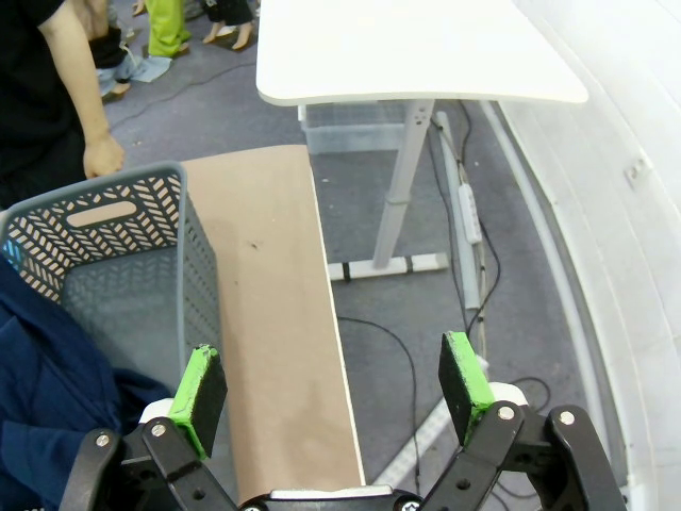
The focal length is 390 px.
Give me the depth of pixel (401, 50). 585mm
camera to pixel (647, 207) distance pls 799mm
Okay, pixel (614, 163) versus pixel (342, 170): which one's closer to the camera? Pixel (614, 163)
depth of pixel (350, 330) 1091mm
Pixel (568, 121) is how far from the camera? 1050mm
distance from camera to pixel (557, 368)? 1052mm
